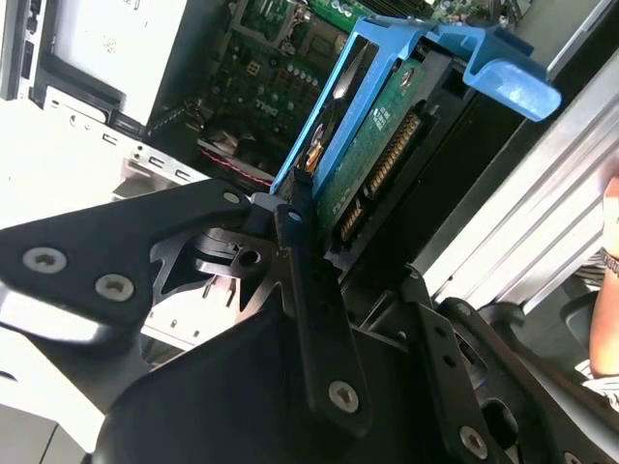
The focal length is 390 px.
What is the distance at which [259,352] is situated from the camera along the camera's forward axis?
0.239 ft

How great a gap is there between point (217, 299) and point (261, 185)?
31.6cm

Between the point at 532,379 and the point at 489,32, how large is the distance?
8.7 centimetres

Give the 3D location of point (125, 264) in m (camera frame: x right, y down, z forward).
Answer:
(-0.035, 0.007, 0.073)

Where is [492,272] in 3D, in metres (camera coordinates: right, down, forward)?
(0.261, 0.059, 0.540)

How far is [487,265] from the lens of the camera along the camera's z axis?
1.749ft

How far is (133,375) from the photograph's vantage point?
6.5 cm

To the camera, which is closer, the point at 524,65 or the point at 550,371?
the point at 524,65

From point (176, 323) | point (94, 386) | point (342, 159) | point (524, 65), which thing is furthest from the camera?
point (176, 323)

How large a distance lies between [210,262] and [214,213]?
1.4cm

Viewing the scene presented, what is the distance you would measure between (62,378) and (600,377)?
0.827m

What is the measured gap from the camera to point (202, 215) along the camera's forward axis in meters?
0.098

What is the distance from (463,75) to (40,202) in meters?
0.591

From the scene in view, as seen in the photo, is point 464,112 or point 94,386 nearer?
point 94,386

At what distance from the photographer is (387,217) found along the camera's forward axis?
0.109m

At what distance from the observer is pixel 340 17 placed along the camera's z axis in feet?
1.236

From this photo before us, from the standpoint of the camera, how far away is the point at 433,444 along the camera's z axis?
0.067 meters

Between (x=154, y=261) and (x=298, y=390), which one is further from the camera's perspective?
(x=154, y=261)

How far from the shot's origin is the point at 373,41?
0.485 feet

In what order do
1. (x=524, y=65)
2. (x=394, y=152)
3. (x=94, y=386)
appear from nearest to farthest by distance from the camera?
1. (x=94, y=386)
2. (x=524, y=65)
3. (x=394, y=152)

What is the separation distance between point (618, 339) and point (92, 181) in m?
0.792

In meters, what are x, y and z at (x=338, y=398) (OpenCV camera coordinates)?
(0.005, 0.028, 0.063)

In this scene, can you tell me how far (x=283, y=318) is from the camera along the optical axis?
8.2 cm
